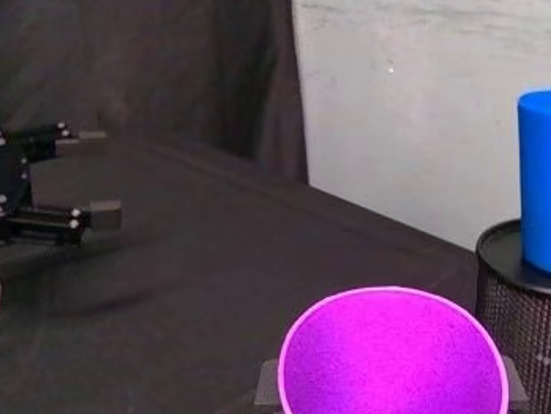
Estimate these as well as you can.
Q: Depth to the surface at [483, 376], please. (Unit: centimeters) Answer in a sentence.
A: The surface at [483, 376] sits about 14.8 centimetres away.
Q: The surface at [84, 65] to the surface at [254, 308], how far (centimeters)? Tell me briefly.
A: ~57.2 centimetres
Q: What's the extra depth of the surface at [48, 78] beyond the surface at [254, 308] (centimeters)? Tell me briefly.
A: By about 41.4 centimetres.
